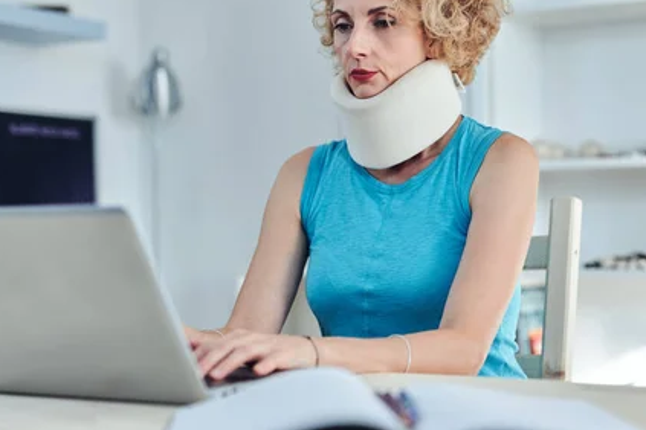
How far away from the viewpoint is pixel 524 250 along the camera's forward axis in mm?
1541

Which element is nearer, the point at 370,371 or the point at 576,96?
the point at 370,371

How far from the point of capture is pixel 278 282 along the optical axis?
178 centimetres

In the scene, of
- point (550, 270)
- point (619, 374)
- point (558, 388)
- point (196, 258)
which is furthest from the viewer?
point (196, 258)

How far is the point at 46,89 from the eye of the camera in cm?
379

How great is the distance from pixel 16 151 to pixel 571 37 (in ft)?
5.72

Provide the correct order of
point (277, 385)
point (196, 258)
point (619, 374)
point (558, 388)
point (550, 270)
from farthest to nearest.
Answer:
point (196, 258) → point (619, 374) → point (550, 270) → point (558, 388) → point (277, 385)

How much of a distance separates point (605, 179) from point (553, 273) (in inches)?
74.6

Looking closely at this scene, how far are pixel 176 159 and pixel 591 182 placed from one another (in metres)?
1.46

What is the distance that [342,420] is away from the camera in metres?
0.68

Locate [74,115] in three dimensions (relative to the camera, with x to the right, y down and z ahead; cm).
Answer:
(-80, -32, 382)

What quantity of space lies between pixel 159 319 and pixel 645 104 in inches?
106

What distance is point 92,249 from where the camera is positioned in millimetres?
926

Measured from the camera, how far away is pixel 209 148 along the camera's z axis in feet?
13.1

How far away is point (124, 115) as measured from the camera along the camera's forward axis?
4084 mm

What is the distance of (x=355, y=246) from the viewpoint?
1726mm

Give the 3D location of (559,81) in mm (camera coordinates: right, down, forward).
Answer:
(720, -407, 3531)

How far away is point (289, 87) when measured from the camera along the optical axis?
3.81m

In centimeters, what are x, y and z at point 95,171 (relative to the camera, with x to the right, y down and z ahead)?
(-76, -14, 393)

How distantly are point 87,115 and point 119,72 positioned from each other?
268 millimetres

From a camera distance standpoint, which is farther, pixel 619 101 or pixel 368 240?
pixel 619 101

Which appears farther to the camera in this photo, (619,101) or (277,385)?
(619,101)

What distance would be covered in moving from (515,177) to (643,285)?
6.01 feet
